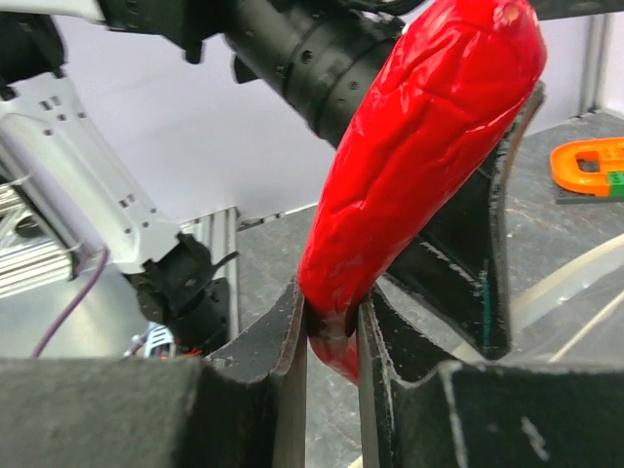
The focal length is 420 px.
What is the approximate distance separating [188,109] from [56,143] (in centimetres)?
34.4

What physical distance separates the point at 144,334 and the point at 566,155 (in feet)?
2.176

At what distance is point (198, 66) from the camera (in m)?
0.671

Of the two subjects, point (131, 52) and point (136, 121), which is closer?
point (131, 52)

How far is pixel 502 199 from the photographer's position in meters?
0.170

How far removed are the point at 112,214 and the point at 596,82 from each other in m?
0.848

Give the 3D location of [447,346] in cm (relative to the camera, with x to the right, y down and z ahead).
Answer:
(14.5, 12.1, 44.2)

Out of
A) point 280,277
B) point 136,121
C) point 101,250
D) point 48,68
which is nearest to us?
point 48,68

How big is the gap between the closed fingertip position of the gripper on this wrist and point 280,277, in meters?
0.467

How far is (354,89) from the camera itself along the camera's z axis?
0.176m

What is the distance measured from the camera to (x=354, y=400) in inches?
16.70

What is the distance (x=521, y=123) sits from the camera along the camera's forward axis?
153 mm

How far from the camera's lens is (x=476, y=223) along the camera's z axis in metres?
0.176

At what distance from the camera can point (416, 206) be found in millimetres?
85

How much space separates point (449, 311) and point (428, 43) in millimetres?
146

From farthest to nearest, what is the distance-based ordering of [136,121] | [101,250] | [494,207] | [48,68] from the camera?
[101,250], [136,121], [48,68], [494,207]

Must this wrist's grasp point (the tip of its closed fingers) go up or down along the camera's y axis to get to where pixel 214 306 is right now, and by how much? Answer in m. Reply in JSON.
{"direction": "down", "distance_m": 0.074}

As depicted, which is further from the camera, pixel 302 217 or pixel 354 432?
pixel 302 217

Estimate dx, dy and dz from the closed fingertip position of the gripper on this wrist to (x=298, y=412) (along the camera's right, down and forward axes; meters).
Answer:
(-0.010, 0.018, -0.067)

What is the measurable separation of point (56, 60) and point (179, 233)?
191 millimetres

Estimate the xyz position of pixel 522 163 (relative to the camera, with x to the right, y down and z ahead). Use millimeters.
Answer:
(347, -117, 672)

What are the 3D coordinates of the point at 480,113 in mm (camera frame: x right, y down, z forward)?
(28, -20, 68)

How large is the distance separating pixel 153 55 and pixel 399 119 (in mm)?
682

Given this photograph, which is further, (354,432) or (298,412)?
(354,432)

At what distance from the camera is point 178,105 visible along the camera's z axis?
69.9 centimetres

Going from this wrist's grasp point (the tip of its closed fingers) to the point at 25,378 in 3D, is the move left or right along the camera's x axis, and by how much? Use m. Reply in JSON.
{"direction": "left", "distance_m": 0.031}

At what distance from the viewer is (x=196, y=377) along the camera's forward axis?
0.035 meters
